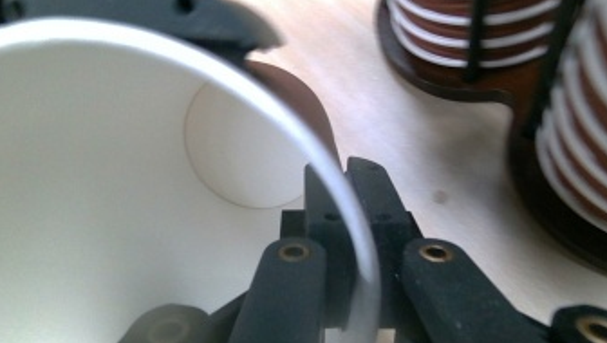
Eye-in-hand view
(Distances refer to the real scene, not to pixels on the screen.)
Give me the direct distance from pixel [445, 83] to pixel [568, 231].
8.3 centimetres
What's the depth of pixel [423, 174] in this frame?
18.4 centimetres
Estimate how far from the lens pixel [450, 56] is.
17.9 centimetres
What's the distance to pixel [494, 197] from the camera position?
17.0 centimetres
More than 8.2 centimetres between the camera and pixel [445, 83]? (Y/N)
Y
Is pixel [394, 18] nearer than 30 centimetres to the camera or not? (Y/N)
Y
